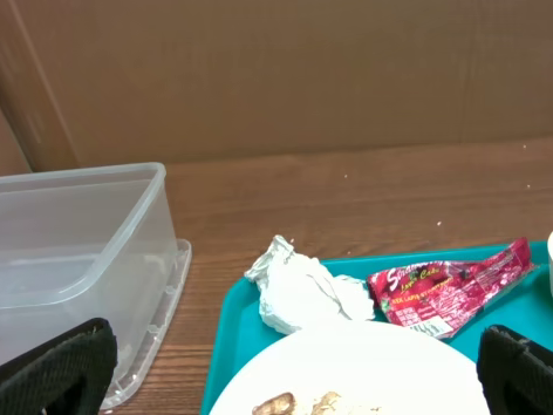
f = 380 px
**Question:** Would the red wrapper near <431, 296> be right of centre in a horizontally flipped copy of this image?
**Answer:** No.

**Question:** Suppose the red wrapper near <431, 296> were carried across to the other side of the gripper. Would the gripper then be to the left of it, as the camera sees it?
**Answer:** No.

